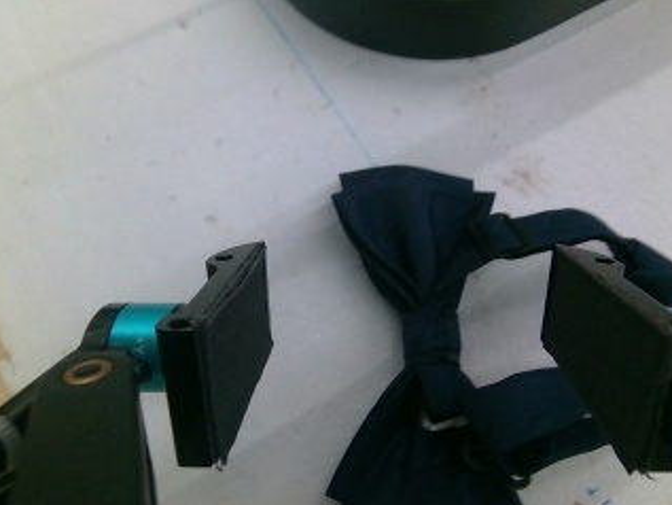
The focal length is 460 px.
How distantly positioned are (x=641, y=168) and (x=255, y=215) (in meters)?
0.146

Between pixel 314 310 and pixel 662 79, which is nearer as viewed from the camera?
pixel 314 310

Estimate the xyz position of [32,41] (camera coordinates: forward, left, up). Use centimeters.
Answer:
(19.6, 12.5, 8.7)

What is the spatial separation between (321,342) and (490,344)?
0.183 ft

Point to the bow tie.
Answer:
[412,225]

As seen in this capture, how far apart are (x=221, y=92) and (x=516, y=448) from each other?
0.530 ft

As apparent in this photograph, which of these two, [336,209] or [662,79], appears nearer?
[336,209]

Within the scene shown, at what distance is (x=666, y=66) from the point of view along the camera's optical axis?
18.2 cm

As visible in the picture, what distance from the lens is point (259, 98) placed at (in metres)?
0.183

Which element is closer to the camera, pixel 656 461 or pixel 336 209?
pixel 656 461

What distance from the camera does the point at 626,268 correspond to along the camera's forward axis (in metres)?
0.138

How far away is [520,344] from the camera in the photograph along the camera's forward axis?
0.486 ft

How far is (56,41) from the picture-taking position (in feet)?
0.642

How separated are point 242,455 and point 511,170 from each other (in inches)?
5.31

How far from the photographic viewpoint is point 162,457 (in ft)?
0.438

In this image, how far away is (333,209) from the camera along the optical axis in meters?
0.167

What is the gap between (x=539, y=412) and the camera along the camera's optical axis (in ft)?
0.383

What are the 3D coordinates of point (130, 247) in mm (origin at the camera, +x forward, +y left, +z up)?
(165, 72, 2)
